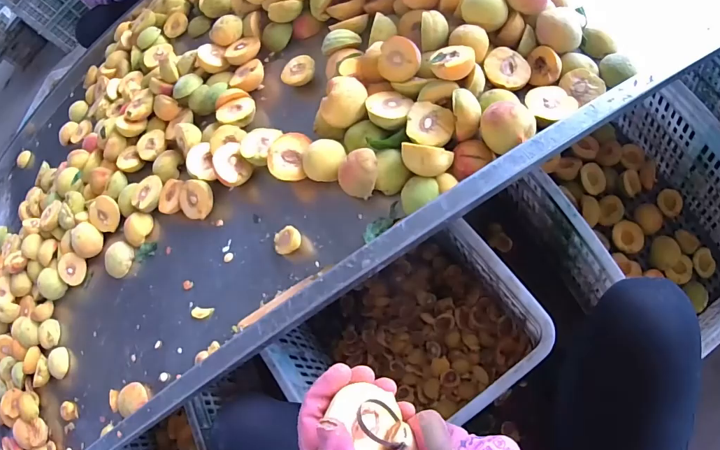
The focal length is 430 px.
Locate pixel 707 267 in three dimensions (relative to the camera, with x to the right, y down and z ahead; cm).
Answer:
(68.1, 5.2, 64.5)

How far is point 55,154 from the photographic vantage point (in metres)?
0.96

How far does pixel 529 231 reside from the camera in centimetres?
79.9

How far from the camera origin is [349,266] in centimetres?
44.3

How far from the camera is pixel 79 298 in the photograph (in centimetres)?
67.7

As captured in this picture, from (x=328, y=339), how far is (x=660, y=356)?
701 millimetres

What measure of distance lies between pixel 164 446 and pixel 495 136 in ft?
3.11

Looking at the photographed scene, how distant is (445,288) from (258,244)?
0.37m

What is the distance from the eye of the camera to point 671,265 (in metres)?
0.67

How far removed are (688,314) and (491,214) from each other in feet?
1.93

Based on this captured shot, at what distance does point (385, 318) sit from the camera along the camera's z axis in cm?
82.8

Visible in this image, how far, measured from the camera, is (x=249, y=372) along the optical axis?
905 millimetres

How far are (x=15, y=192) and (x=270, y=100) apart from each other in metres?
0.94

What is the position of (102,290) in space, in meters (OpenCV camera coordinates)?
(-0.454, 0.096, 0.655)

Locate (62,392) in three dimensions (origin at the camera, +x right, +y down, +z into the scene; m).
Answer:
(-0.564, 0.282, 0.620)

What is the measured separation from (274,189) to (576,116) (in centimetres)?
40.7

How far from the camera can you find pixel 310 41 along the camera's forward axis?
26.76 inches

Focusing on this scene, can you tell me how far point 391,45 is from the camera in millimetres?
522
